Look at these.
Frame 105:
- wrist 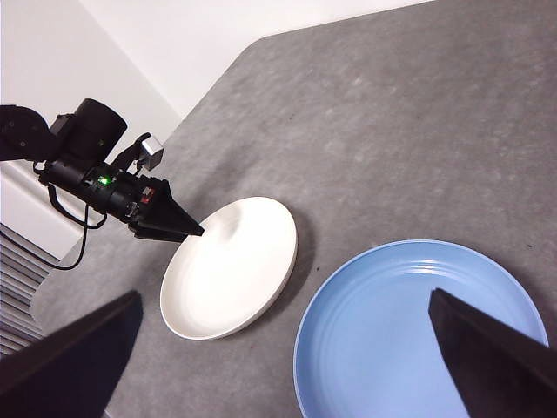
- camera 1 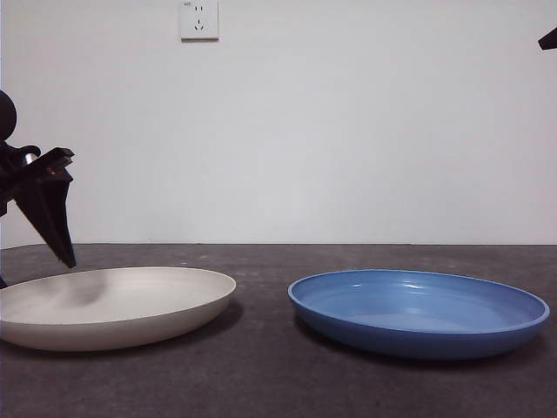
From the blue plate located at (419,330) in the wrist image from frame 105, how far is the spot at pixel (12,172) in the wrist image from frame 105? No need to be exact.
129 cm
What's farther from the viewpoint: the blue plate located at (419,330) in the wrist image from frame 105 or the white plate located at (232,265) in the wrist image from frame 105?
The white plate
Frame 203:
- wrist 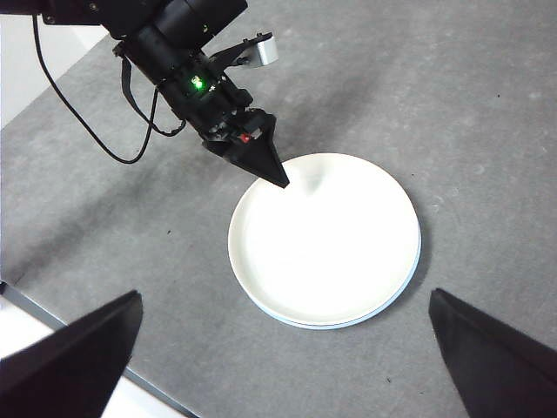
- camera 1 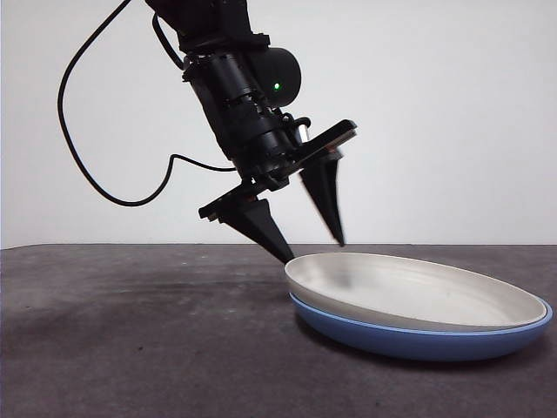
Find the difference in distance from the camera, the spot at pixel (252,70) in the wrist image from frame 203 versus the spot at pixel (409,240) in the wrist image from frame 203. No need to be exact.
25 cm
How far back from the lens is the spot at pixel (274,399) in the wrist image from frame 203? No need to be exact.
37 cm
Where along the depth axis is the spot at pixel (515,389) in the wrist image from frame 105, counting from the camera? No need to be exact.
8 cm
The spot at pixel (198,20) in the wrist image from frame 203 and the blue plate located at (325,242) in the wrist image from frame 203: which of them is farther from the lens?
The blue plate located at (325,242) in the wrist image from frame 203
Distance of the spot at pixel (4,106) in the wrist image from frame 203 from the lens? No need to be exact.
73 cm
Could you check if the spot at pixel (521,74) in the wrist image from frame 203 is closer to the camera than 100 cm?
Yes
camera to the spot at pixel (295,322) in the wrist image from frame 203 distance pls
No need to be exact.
38 cm
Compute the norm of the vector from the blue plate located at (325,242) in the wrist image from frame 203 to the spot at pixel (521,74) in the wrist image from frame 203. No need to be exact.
35 cm
